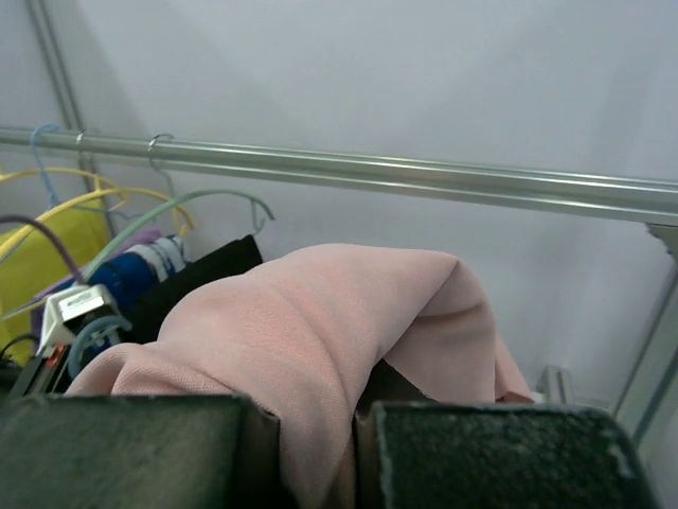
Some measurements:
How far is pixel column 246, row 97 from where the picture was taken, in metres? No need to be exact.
0.72m, roughly.
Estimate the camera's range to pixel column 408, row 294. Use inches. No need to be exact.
It's about 4in away.
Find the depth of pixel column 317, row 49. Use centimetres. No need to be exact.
65cm.
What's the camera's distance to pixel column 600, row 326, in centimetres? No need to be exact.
It's about 72cm away.
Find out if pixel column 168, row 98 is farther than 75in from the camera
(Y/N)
N
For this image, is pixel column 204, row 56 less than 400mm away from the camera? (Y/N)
N
